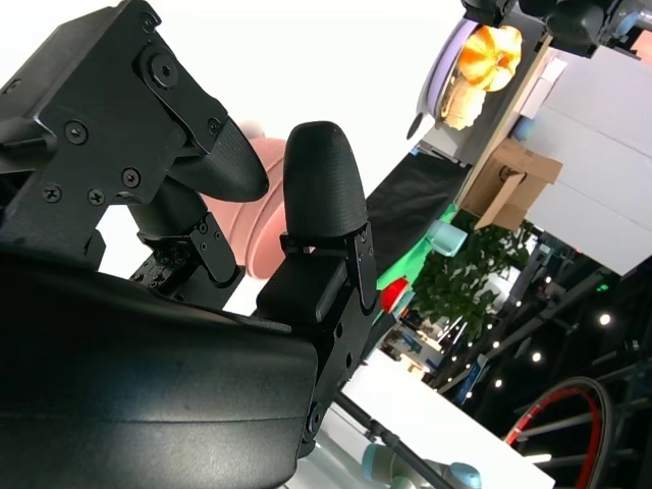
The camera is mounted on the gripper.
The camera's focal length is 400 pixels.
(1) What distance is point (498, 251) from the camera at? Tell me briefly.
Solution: Looks like 3.68 m.
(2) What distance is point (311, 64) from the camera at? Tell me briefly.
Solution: Looks like 0.37 m.
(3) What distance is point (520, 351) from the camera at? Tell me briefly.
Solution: Looks like 4.57 m.
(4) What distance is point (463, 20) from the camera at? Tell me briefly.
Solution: Looks like 0.65 m.
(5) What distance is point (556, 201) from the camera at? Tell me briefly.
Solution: Looks like 2.11 m.
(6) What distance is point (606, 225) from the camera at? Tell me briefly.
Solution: Looks like 2.07 m.
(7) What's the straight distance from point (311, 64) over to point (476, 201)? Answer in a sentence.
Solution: It comes to 1.83 m.
